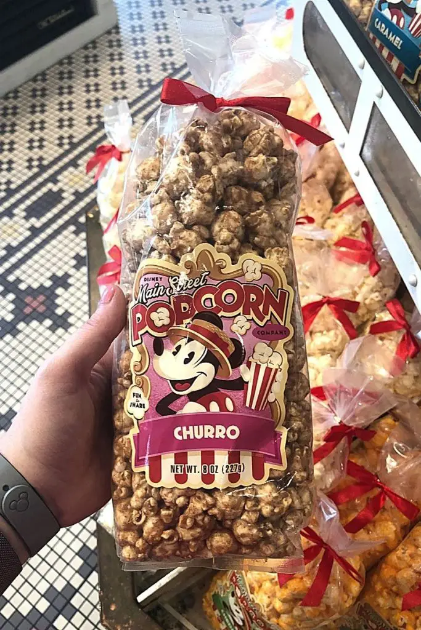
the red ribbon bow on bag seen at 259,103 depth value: 533 millimetres
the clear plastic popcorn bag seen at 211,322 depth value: 483 millimetres
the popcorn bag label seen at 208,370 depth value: 478 millimetres
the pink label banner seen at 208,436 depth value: 473 millimetres
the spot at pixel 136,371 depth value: 487 millimetres
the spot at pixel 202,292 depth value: 486 millimetres
